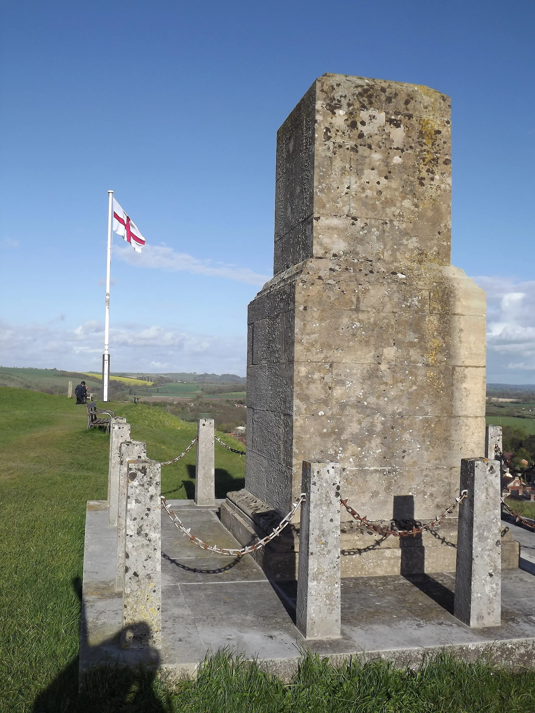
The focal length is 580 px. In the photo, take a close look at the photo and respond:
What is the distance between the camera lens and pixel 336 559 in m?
4.16

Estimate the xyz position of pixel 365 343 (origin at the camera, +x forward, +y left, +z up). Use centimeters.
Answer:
(609, -102, 13)

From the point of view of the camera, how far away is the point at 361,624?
4.48 metres

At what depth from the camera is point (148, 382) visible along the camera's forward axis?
2901 inches

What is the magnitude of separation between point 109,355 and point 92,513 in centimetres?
820

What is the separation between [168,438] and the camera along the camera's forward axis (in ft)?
54.0

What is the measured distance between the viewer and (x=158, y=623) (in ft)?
13.0

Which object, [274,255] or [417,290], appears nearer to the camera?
[417,290]

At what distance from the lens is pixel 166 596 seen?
16.3 feet

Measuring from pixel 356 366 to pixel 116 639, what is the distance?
338 centimetres

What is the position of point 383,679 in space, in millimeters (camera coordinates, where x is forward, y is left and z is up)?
(3727, -739, -2070)

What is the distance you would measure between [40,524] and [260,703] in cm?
515

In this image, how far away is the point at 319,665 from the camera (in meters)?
3.82

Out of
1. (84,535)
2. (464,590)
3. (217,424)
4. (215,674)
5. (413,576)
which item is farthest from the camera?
(217,424)

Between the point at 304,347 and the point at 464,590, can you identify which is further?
the point at 304,347

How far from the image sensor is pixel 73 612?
15.5 ft

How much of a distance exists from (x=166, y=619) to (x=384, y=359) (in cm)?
328

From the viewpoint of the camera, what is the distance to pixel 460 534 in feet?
15.3

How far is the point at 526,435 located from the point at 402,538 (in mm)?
26103

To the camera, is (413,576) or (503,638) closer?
(503,638)

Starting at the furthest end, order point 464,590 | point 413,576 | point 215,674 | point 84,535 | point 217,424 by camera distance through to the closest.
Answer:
point 217,424 > point 84,535 > point 413,576 > point 464,590 > point 215,674

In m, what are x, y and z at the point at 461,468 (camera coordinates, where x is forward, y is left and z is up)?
(4.71, -1.57, -0.91)

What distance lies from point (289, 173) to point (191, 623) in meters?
5.02
